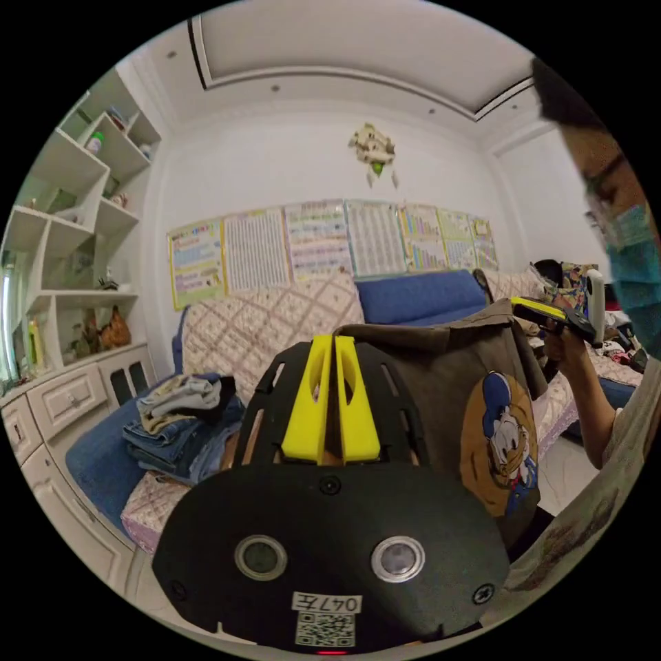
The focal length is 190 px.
Prompt: Compute the depth of the quilted cover @ x=268, y=323 in camera coordinates. Answer in m.
Response: Around 1.61 m.

Prompt: Pick the farther one: pixel x=414, y=249 or pixel x=223, y=304.
Response: My answer is pixel x=414, y=249.

Prompt: Depth reading at pixel x=328, y=267 in m?
Response: Roughly 2.34 m.

Prompt: Judge whether pixel x=280, y=271 lies more than 5.6 m away from the camera.
Response: No.

Prompt: the camera and pixel x=233, y=288 less than 1 m apart?
Response: No.

Prompt: Estimate the camera's range to pixel x=332, y=197. Answer in m.
Response: 2.21 m, roughly.

